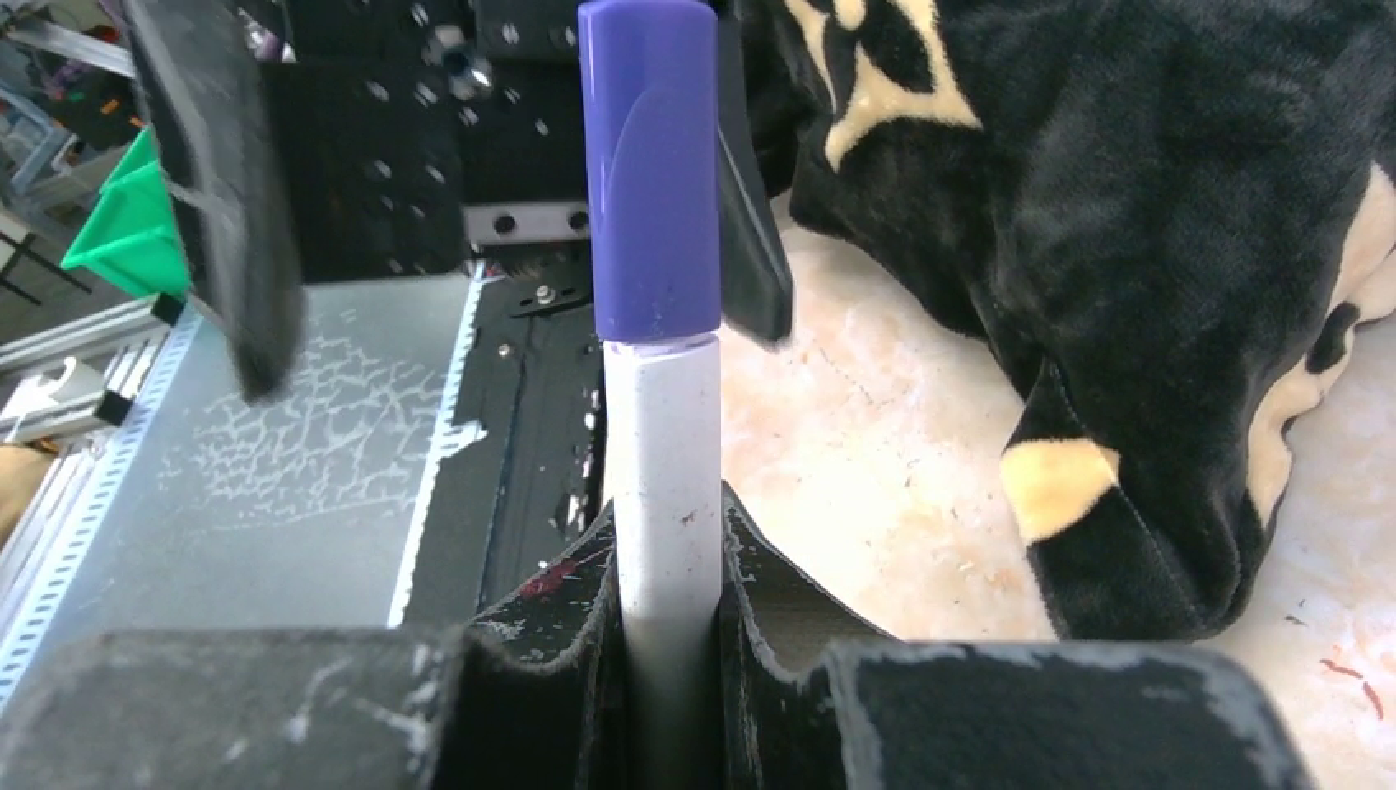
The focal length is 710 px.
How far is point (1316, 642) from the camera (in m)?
0.26
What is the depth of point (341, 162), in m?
0.16
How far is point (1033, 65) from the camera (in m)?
0.25
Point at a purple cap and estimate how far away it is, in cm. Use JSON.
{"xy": [647, 37], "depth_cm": 5.9}
